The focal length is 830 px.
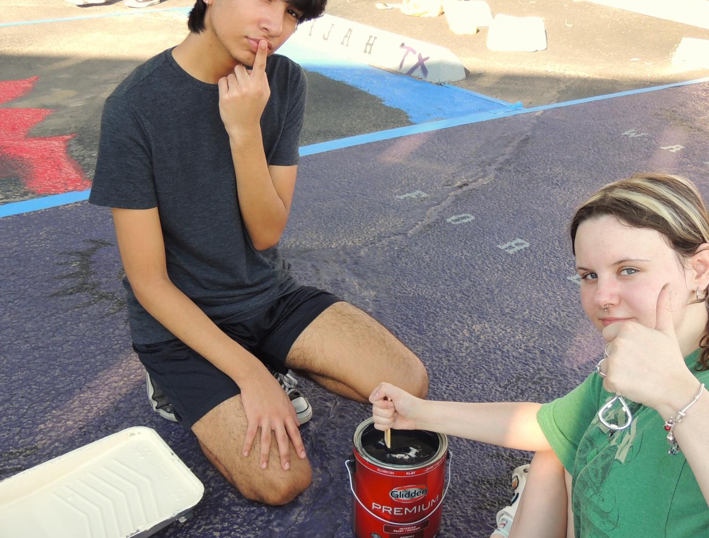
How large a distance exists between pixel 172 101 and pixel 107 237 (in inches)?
60.9

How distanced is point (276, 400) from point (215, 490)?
0.33 meters

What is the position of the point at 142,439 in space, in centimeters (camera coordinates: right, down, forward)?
(-59, 48, 237)

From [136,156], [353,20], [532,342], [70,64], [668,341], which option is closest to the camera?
[668,341]

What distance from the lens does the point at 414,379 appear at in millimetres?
2516

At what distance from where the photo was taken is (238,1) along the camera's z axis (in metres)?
2.20

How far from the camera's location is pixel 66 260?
11.5 ft

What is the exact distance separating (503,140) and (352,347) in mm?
2629

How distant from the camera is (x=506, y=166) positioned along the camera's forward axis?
4.47 meters

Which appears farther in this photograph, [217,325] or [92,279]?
[92,279]

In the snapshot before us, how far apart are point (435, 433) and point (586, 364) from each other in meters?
1.04

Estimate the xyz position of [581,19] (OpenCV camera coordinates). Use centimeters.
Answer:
(204, -224, 735)

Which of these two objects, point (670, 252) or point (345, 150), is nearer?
point (670, 252)

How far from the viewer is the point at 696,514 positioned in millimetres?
1189

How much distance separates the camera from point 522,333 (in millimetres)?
3044

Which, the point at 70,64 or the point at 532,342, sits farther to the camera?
the point at 70,64

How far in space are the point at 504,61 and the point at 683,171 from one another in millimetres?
2190

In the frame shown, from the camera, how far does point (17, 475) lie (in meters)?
2.23

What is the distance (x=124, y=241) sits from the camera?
2.27 m

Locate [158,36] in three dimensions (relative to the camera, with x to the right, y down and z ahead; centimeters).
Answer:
(-146, -174, 641)

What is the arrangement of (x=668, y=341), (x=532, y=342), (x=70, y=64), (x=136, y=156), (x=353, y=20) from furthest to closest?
1. (x=353, y=20)
2. (x=70, y=64)
3. (x=532, y=342)
4. (x=136, y=156)
5. (x=668, y=341)

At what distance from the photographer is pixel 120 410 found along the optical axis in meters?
2.65

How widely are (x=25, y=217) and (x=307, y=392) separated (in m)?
1.81
